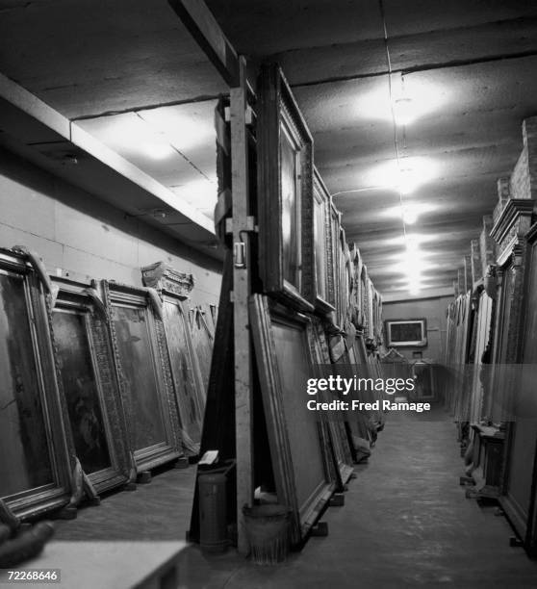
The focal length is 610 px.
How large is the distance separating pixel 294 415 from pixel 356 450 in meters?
2.92

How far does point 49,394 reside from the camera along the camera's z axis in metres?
4.81

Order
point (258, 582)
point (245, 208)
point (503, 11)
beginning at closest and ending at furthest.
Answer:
1. point (258, 582)
2. point (245, 208)
3. point (503, 11)

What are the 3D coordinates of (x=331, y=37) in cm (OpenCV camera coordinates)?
(48, -198, 473)

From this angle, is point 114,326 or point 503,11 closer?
point 503,11

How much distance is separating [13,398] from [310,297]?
2424 millimetres

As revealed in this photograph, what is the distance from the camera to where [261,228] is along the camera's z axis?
3736 millimetres

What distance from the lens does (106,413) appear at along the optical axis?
5.65 metres

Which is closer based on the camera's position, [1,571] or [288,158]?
[1,571]

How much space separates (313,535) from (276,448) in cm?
73

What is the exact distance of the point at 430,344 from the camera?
24.0m

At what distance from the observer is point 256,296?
11.9 feet

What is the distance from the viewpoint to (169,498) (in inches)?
200

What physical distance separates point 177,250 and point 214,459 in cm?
691

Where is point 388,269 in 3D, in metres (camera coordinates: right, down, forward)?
(3.33, -0.68, 17.08)

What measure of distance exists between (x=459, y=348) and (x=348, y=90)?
7888 mm

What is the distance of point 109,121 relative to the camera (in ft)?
19.8

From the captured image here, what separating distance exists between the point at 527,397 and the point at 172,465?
3871 mm

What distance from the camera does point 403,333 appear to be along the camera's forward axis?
78.9ft

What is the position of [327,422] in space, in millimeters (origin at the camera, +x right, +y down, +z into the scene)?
(513, 1105, 5324)

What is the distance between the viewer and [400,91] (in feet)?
19.1

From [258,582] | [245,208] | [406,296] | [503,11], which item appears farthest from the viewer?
[406,296]

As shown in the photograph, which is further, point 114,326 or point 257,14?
point 114,326
